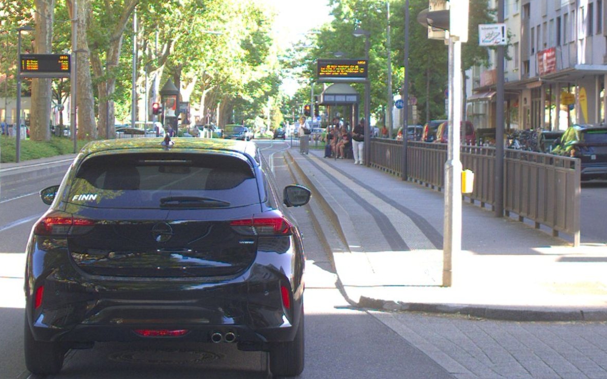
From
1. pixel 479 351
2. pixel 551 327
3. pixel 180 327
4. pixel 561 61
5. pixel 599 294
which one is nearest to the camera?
pixel 180 327

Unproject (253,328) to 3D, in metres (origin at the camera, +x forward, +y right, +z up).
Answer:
(9.88, -0.28, -0.77)

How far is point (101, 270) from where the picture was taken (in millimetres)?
10052

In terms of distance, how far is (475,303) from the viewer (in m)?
14.4

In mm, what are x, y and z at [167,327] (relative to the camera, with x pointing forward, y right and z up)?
(9839, -755, -760)

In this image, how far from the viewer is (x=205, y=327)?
992cm

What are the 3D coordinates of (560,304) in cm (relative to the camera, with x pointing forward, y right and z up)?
(1438, 207, -92)

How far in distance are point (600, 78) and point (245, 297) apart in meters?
63.5

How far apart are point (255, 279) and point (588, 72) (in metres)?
59.5

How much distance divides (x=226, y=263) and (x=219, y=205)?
33cm

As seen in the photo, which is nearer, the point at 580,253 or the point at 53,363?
the point at 53,363

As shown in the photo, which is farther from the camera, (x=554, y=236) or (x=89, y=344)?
(x=554, y=236)

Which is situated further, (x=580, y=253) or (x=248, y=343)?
(x=580, y=253)

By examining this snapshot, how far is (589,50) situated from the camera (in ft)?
241

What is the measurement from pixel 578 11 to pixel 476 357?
66.1 meters

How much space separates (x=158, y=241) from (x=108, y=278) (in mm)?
361

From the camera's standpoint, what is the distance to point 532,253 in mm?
19372

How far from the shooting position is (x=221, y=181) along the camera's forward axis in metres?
10.3

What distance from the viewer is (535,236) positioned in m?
21.3

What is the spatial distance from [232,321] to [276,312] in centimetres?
25

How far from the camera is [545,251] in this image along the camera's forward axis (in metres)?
19.3

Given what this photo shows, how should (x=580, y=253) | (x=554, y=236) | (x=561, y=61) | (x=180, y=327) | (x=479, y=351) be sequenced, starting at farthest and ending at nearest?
(x=561, y=61) → (x=554, y=236) → (x=580, y=253) → (x=479, y=351) → (x=180, y=327)

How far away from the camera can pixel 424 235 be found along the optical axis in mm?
21484
